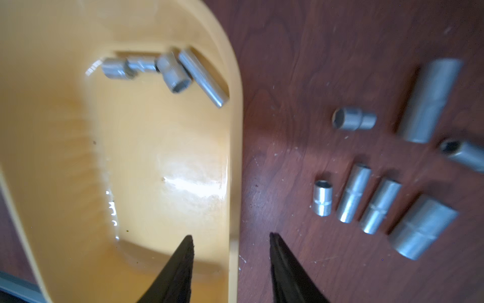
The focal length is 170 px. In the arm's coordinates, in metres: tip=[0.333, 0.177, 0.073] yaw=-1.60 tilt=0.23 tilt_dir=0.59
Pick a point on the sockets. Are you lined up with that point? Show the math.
Sockets: at (178, 76)
Going straight down, the gripper lands at: (237, 239)
Error right in the image: about -0.051 m
Error up in the image: about 0.088 m
Image right, in the arm's axes = (cos(yaw), sin(yaw)) = (cos(-1.60), sin(-1.60)) = (-0.029, -1.000)
Image up, in the arm's axes = (-sin(yaw), cos(yaw)) = (1.000, -0.029)
Move = error right * image right + error up * image up = -0.051 * (-0.029, -1.000) + 0.088 * (1.000, -0.029) = (0.089, 0.048) m
Goal = tip + move = (0.333, 0.177) + (0.089, 0.048) = (0.422, 0.225) m
Length of the move = sqrt(0.089^2 + 0.048^2) = 0.101 m
Lined up (within 0.02 m)? 0.101 >= 0.02, so no
